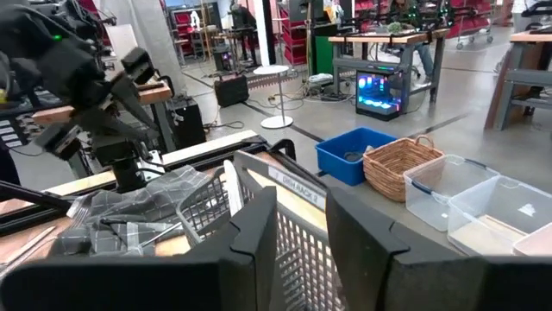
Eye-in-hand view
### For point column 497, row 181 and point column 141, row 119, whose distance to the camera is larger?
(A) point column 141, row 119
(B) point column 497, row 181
(B)

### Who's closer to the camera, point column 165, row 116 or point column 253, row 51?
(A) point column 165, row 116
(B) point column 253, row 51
(A)

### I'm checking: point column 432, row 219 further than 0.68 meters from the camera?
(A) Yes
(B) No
(A)

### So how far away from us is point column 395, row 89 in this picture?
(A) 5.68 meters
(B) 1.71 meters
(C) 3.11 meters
(C)

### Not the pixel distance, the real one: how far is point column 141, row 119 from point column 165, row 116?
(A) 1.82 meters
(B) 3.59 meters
(A)

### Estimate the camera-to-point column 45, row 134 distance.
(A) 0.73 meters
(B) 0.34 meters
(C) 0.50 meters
(B)

